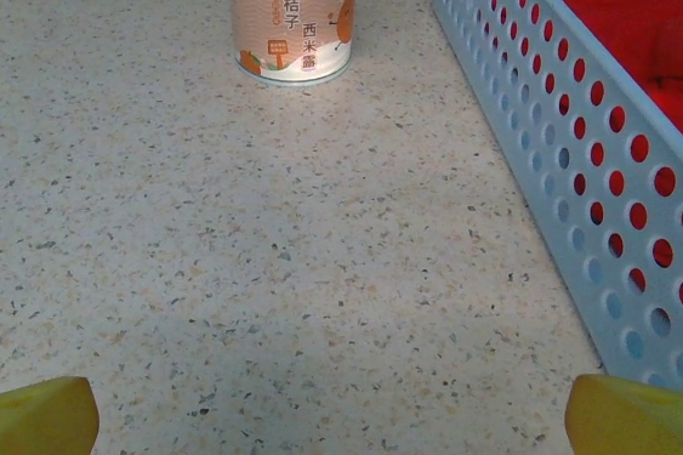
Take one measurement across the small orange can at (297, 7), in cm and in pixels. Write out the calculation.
Physical size ≈ 6.8 cm
Edges: (231, 7), (353, 7)
Size in the image = 353 - 231 = 122 px
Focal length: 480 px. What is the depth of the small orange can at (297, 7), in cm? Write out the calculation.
Distance = focal length · physical size / size in the image = 480 · 6.8 / 122 = 26.8 cm
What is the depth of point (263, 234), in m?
0.21
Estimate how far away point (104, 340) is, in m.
0.17
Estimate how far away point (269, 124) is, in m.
0.26
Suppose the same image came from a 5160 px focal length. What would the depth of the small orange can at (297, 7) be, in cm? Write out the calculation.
Distance = focal length · physical size / size in the image = 5160 · 6.8 / 122 = 287.6 cm
